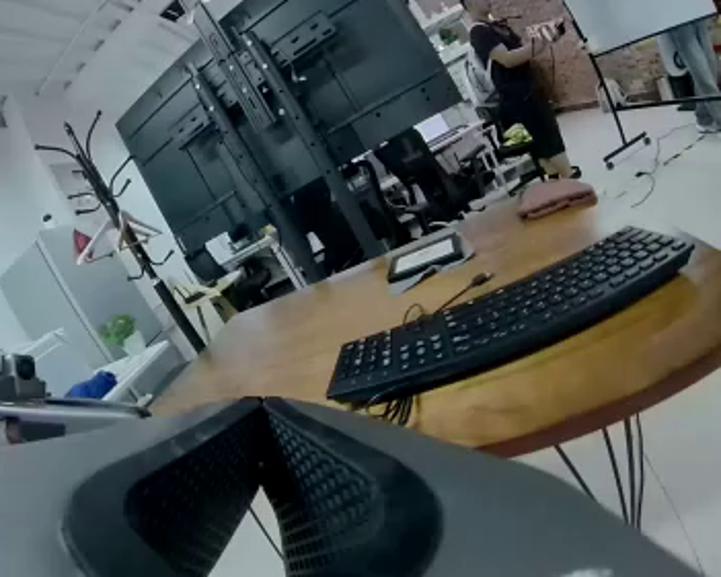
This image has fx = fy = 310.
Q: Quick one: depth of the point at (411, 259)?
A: 66.5 centimeters
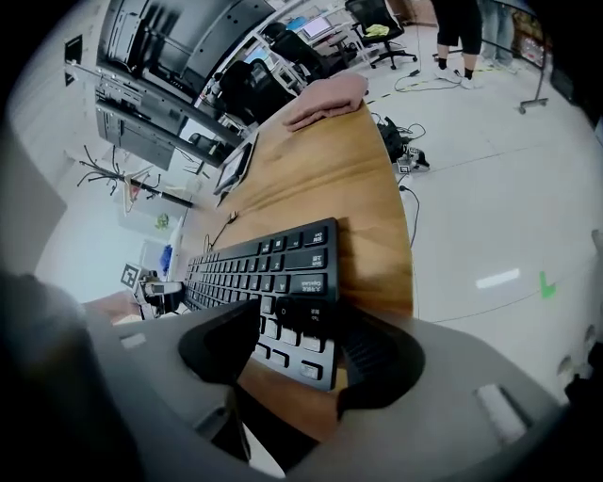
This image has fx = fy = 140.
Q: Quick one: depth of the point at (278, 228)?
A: 17.5 centimeters
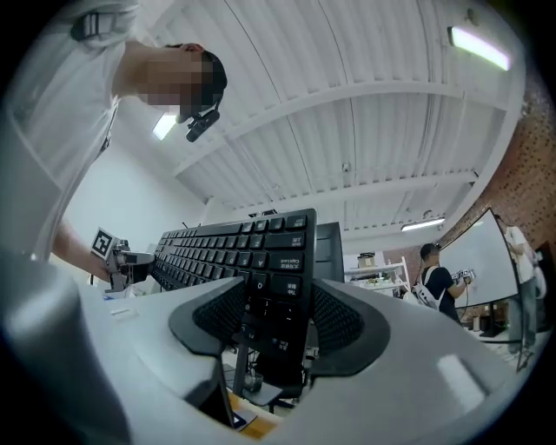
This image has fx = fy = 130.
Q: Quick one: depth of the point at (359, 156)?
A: 156.5 centimeters
